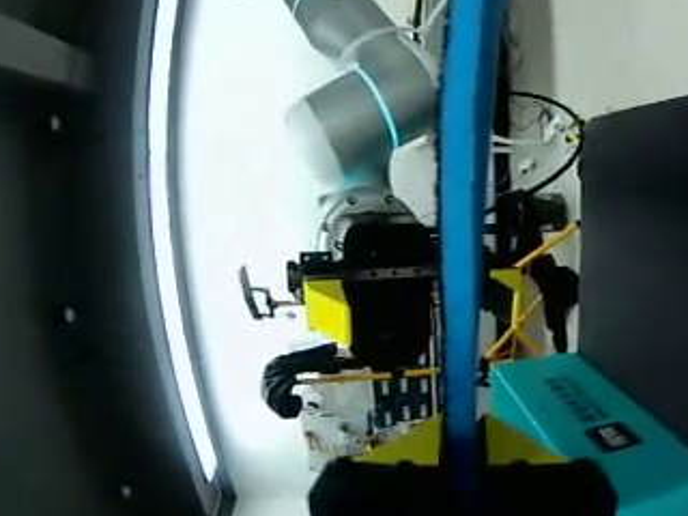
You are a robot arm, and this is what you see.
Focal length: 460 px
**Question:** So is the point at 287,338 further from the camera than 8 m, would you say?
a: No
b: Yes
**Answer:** a

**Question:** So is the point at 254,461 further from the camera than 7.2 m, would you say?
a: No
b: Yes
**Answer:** a

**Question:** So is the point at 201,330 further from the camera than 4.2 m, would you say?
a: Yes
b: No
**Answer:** b

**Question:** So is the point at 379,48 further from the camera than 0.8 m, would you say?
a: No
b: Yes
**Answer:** a

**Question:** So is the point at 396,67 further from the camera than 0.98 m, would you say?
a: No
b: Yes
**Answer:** a

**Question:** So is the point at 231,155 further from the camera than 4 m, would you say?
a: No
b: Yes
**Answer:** a

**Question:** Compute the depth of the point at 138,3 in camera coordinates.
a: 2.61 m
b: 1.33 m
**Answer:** a

